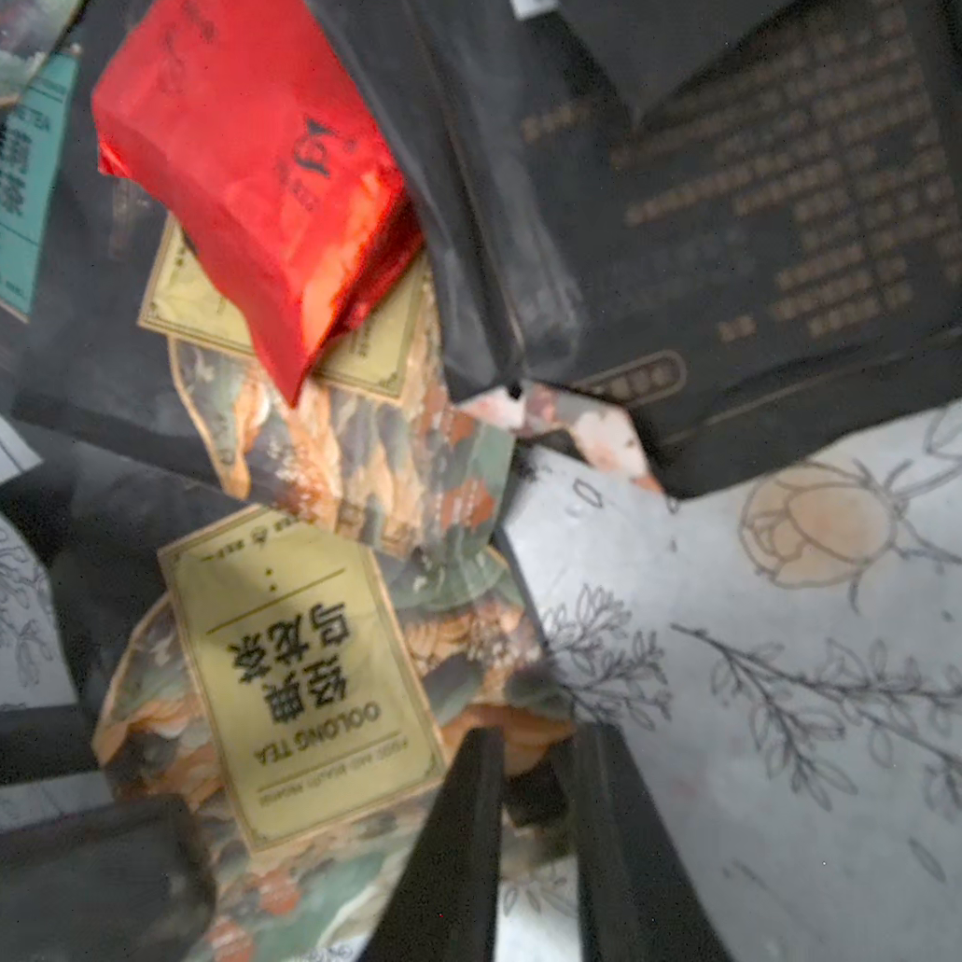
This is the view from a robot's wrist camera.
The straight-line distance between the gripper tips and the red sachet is 9.6 cm.
